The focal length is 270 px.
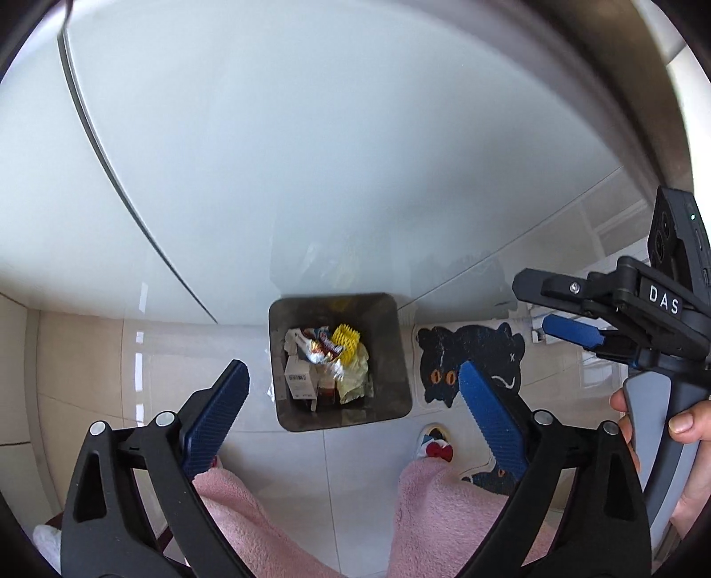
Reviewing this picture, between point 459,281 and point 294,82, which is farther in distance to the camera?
point 459,281

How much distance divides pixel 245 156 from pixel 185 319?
529 mm

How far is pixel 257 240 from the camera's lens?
0.24m

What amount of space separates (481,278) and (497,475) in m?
0.87

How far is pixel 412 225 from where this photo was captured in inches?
9.18

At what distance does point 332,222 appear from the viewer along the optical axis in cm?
21.9

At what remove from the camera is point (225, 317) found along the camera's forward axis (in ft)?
1.70

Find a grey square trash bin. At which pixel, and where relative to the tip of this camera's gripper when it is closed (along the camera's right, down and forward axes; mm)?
(391, 355), offset (58, 77, 298)

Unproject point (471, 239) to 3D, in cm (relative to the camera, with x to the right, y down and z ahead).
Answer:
(12.0, -4.9, 26.4)

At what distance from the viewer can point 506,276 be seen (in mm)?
405

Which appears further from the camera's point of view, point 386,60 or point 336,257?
point 336,257

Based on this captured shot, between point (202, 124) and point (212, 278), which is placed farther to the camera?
point (212, 278)

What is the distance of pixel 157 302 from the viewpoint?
0.40 meters

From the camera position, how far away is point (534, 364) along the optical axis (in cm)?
95.5

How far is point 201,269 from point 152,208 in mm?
130

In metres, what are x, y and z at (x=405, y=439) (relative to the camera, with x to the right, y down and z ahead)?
(0.146, 0.452, 0.711)

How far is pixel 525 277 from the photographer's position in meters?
0.13

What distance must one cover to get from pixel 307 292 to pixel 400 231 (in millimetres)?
197

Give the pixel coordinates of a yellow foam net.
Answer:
[347, 341]
